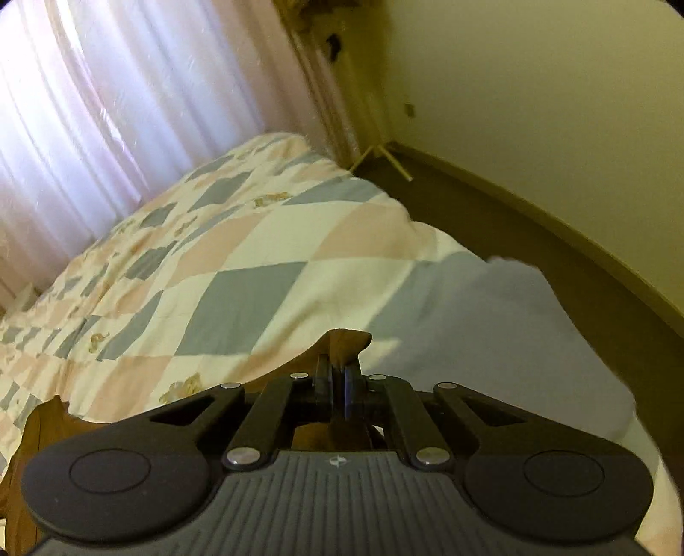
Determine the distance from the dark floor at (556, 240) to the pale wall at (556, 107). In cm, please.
56.5 cm
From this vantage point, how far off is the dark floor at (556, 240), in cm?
110.6 cm
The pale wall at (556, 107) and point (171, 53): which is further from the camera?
Point (171, 53)
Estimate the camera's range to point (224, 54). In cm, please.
114.4 cm
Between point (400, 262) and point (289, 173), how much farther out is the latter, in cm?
21.3 cm
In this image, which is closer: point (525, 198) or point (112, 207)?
Point (525, 198)
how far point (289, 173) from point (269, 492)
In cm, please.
58.4 cm
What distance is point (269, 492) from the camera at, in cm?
4.6 cm
